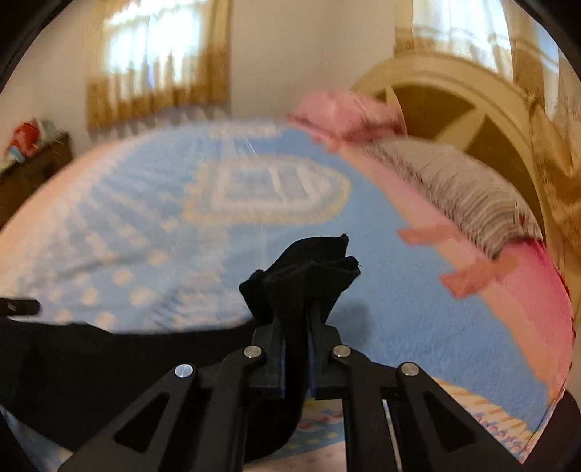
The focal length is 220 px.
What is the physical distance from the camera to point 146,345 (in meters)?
0.165

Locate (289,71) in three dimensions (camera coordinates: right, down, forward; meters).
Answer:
(-0.029, -1.689, 1.609)

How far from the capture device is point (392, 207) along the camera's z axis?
411 millimetres

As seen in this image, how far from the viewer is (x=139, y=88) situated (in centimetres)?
127.9

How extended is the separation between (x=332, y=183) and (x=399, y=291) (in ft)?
1.027

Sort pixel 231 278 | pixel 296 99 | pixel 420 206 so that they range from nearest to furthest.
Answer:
pixel 231 278
pixel 420 206
pixel 296 99

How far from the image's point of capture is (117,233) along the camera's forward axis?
0.297 m

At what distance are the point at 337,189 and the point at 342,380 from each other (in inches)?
16.97

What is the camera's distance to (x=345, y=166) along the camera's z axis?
562 mm

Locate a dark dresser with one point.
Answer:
(29,171)

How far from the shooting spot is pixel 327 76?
1.636 m

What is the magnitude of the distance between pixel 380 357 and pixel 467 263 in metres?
0.233

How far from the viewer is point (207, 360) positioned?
0.165 m

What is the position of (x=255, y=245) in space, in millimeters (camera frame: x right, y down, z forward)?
(-50, -6, 300)

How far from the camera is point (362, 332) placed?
0.189 m

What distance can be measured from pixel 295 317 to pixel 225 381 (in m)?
0.050

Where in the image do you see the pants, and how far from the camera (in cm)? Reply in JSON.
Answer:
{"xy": [309, 276], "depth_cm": 11.8}

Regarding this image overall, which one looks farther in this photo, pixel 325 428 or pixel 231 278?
pixel 231 278

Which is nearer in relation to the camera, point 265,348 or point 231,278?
point 265,348
